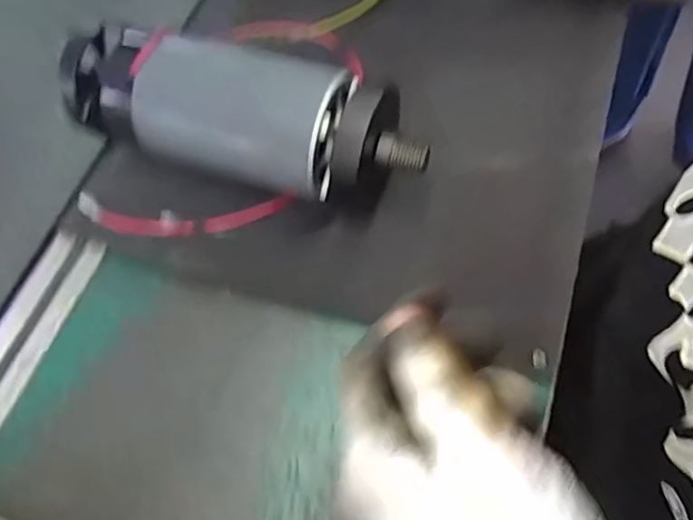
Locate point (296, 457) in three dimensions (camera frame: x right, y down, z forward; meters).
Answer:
(-0.028, 0.110, 0.314)

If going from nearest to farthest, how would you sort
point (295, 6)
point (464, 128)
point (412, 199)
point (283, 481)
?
point (283, 481)
point (412, 199)
point (464, 128)
point (295, 6)

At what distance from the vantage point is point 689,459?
0.779ft

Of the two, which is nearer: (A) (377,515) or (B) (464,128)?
(A) (377,515)

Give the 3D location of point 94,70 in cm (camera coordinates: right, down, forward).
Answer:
(-16.8, -12.7, 37.7)

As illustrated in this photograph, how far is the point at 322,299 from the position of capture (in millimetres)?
370

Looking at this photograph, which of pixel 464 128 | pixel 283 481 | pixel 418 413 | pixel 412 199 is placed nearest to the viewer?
pixel 418 413

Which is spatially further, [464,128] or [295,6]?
[295,6]

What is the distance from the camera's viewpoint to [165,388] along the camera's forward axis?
337 millimetres

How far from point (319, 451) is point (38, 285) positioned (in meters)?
0.223

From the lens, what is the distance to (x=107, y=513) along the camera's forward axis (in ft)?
0.999

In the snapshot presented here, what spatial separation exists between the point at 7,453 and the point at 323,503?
184 millimetres

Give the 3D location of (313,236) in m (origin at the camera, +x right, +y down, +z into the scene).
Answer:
(-0.021, -0.015, 0.371)

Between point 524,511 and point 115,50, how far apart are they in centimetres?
36.4

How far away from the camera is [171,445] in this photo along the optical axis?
0.321 meters

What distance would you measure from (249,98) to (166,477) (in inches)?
8.80

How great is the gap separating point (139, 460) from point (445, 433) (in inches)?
8.16

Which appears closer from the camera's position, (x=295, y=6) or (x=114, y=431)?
(x=114, y=431)

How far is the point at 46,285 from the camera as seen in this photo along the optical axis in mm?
379

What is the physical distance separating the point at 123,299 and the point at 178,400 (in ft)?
0.261

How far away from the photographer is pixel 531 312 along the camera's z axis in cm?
34.4

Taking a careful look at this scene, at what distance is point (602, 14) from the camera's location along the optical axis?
0.446m

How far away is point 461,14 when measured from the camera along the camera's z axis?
1.388 ft
